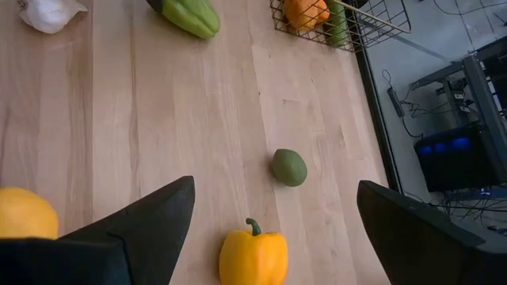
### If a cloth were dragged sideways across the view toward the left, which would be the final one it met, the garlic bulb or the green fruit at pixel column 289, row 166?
The garlic bulb.

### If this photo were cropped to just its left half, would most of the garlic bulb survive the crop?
Yes.

